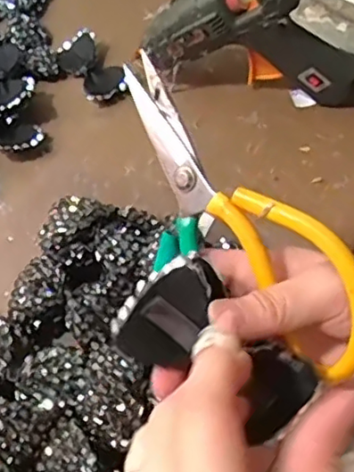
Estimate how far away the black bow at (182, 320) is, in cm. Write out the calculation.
Edges: (143, 281), (293, 420)
True size ≈ 8.9 cm
Apparent size = √((293 - 143)² + (420 - 281)²) = 205 px
Focal length ≈ 600 px
Distance from the camera = focal length × true size / apparent size = 600 × 8.9 / 205 = 26.0 cm
